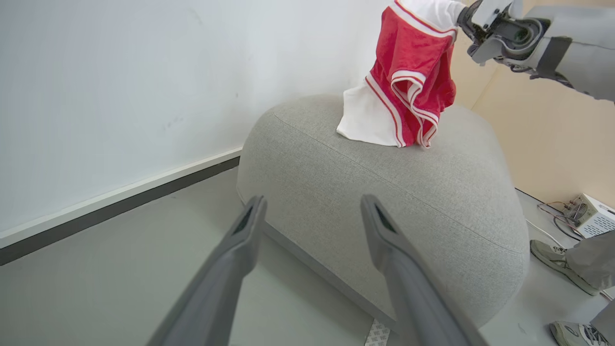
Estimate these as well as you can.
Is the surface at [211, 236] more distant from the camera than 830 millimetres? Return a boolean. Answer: false
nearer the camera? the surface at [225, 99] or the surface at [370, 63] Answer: the surface at [225, 99]
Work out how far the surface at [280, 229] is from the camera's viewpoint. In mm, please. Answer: 504 millimetres
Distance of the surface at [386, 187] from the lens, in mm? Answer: 377 millimetres
